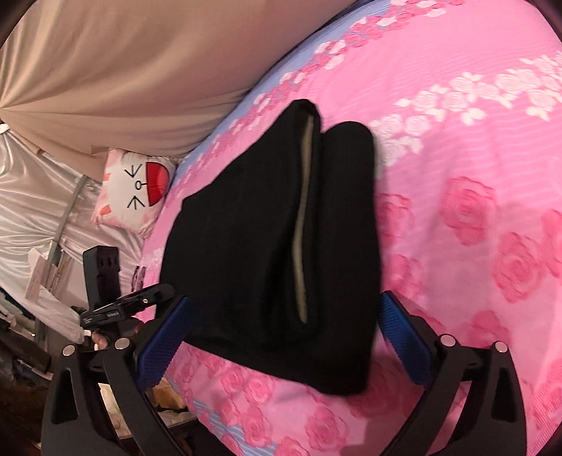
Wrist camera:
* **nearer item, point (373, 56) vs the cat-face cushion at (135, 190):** point (373, 56)
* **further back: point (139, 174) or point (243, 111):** point (139, 174)
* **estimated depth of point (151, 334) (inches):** 2.7
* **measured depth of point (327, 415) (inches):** 3.6
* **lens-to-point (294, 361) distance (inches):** 4.7
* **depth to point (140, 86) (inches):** 15.4
